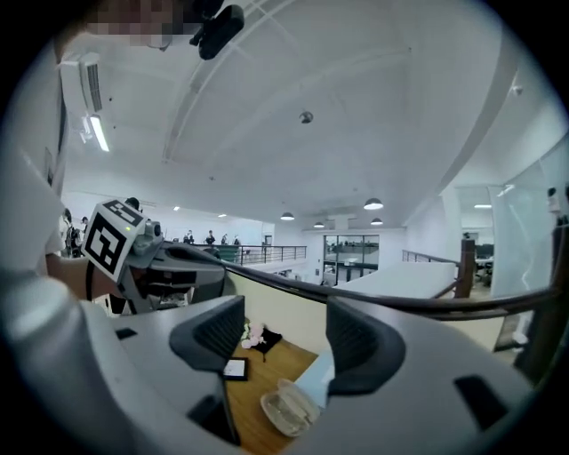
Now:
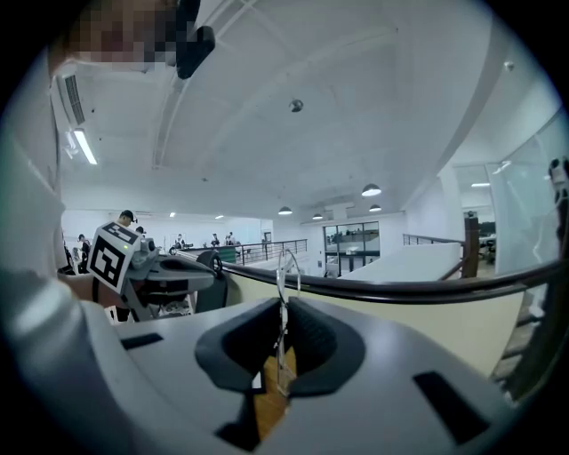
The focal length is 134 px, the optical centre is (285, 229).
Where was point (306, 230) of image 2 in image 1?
[306, 237]
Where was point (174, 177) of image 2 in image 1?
[183, 172]
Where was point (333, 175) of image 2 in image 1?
[338, 186]
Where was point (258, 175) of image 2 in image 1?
[264, 179]
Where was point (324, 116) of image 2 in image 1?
[334, 128]
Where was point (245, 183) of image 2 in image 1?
[251, 185]
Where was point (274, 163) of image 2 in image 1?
[281, 169]
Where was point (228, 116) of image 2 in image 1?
[241, 120]
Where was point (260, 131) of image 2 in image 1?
[270, 137]
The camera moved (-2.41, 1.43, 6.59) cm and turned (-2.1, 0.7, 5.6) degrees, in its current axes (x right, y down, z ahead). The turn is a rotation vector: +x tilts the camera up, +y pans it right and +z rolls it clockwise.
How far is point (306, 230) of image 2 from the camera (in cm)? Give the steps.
In image 1: (306, 237)
Lens distortion: small
Without the rotation = (306, 237) rotated by (2.1, -0.7, -5.6) degrees = (305, 230)
Shift in x = 305 − 306 = -1 px, too small to triangulate
Depth ≈ 837.7 cm
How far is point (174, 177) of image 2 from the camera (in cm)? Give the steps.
In image 1: (183, 172)
Lens distortion: too large to triangulate
Depth ≈ 325.0 cm
